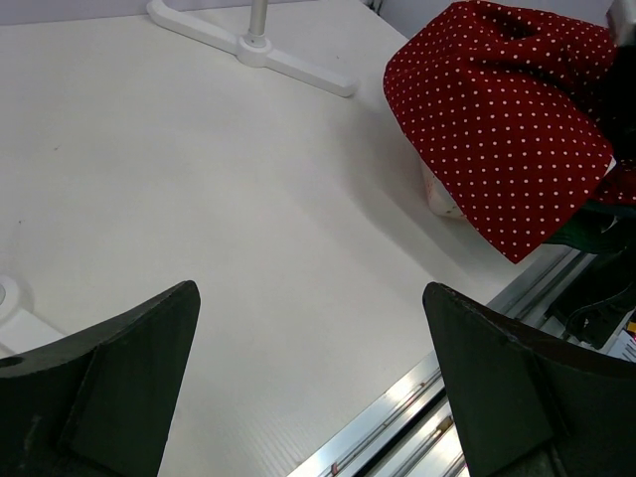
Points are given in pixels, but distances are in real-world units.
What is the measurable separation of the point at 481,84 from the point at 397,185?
0.195 metres

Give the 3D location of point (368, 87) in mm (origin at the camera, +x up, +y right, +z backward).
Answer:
(275, 87, -688)

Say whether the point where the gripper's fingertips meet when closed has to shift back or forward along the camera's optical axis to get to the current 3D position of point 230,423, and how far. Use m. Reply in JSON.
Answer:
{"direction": "forward", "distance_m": 0.173}

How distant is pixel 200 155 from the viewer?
494 millimetres

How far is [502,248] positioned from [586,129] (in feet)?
0.439

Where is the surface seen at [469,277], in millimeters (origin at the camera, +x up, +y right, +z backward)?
(-44, 187, -482)

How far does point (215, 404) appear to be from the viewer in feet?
1.075

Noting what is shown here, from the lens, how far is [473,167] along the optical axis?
15.54 inches

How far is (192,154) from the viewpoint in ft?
1.614

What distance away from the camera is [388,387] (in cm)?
37.4

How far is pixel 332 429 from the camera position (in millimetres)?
339

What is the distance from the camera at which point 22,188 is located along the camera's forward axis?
406mm

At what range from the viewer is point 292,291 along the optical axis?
1.347 ft

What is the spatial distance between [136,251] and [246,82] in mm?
346

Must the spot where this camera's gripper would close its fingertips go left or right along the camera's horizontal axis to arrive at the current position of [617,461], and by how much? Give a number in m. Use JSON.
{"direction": "right", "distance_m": 0.048}

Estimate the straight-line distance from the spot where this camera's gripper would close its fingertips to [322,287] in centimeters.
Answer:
27.4

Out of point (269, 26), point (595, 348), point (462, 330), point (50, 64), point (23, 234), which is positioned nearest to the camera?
point (462, 330)

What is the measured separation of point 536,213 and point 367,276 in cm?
18.4

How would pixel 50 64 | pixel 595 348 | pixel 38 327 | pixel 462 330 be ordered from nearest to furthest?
pixel 462 330 → pixel 38 327 → pixel 595 348 → pixel 50 64

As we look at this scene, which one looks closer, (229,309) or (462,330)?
(462,330)

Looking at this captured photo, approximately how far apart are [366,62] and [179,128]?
0.409m

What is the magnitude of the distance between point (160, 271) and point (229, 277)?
2.67 inches

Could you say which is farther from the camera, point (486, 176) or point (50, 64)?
point (50, 64)

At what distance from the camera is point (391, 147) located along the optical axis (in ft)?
1.969

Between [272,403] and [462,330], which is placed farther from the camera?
[272,403]

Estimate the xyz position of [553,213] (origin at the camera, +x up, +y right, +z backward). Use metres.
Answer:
(0.027, 0.219, -0.360)

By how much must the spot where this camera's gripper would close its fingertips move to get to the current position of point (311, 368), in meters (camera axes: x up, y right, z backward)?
(-0.100, -0.006, -0.217)
